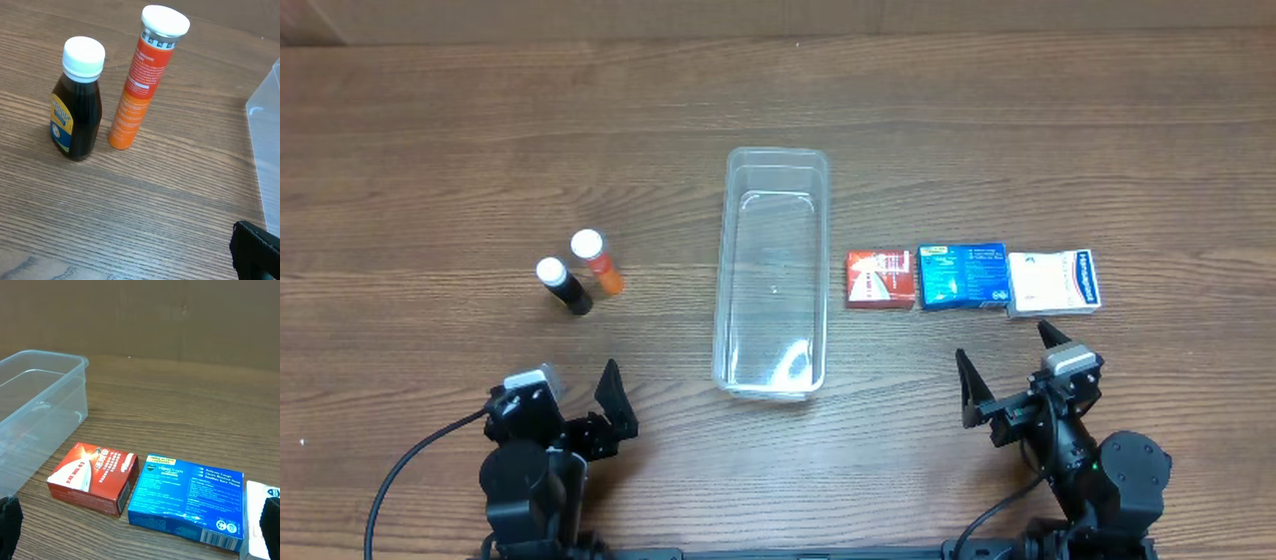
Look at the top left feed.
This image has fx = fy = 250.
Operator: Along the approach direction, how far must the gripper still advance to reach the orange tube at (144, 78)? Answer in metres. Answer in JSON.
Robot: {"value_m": 0.130}
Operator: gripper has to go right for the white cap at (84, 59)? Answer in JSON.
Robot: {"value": false}
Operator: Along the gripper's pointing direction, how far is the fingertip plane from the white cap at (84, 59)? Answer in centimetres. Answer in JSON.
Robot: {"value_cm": 10.8}
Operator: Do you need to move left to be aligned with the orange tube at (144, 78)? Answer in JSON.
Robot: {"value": false}
